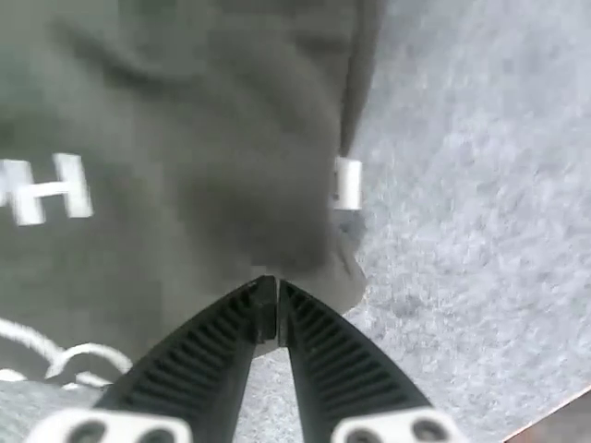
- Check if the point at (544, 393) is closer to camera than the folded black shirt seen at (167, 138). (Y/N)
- N
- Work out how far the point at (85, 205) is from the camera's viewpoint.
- 15.3 cm
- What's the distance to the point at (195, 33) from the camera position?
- 14.0 cm
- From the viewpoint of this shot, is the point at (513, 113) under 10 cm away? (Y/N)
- N
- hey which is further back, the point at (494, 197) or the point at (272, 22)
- the point at (494, 197)
